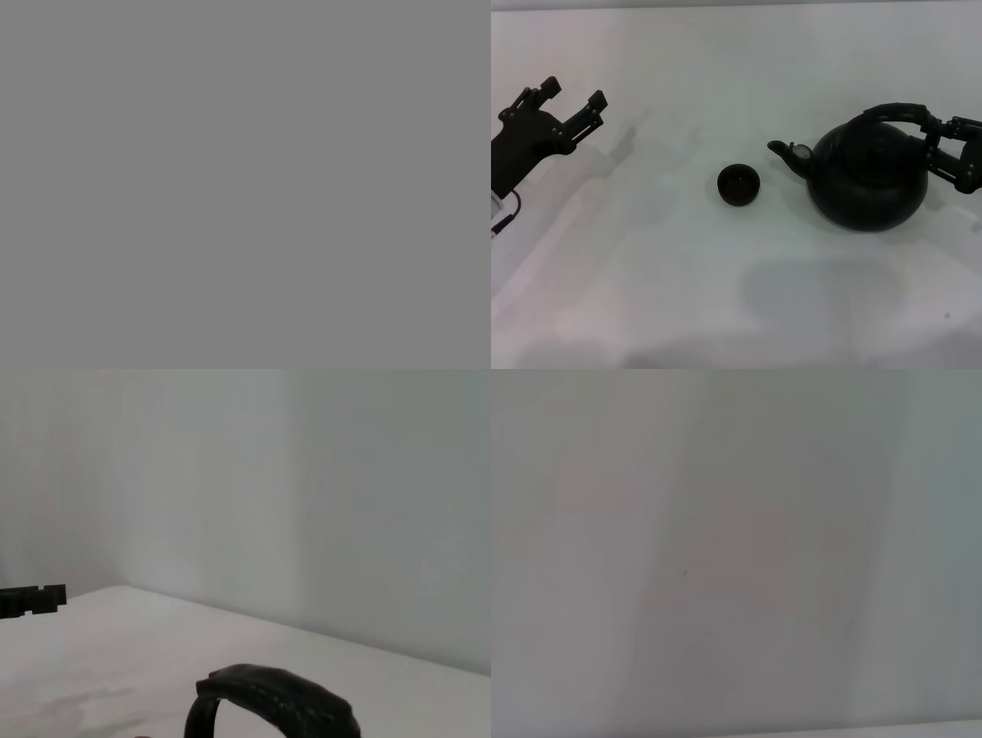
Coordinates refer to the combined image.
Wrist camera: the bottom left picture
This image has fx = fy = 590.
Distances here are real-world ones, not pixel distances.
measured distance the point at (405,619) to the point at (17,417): 31 inches
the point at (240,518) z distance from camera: 27 inches
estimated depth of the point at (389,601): 22 inches
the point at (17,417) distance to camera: 40 inches
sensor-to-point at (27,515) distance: 44 inches
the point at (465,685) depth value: 19 inches
